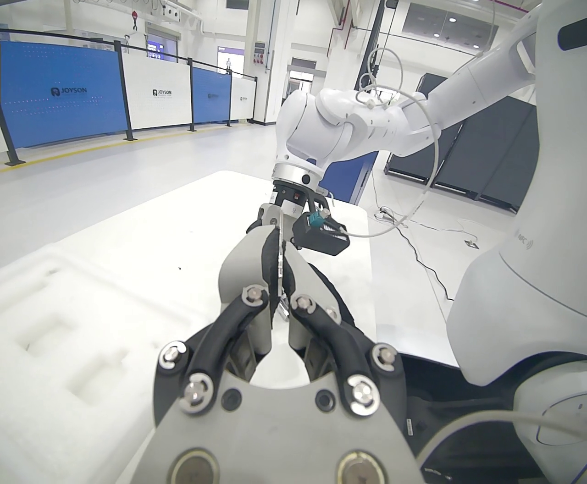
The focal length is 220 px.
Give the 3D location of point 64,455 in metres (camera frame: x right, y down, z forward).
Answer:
(-0.175, 0.171, 0.151)

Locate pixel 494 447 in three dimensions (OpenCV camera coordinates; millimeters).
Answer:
(492, 464, 434)

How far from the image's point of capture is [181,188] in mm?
675

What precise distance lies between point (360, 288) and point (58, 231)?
68.80 inches

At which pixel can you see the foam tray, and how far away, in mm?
(68,348), 222 mm

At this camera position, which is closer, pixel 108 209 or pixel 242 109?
pixel 108 209

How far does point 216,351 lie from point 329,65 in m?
7.63

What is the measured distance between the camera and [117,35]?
11.261 ft

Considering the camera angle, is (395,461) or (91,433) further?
(91,433)

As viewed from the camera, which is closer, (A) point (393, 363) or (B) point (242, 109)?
(A) point (393, 363)

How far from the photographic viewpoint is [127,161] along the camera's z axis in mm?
2369

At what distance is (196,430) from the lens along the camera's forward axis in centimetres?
5.2

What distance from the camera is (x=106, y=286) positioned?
0.954 feet

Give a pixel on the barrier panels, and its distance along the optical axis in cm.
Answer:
(64, 110), 212.0 cm

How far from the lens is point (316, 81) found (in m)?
6.02

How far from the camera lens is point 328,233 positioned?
9.96 inches

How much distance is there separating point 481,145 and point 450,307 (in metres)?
3.38

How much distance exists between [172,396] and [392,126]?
0.42 meters

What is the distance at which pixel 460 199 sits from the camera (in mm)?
3537

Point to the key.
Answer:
(279, 267)
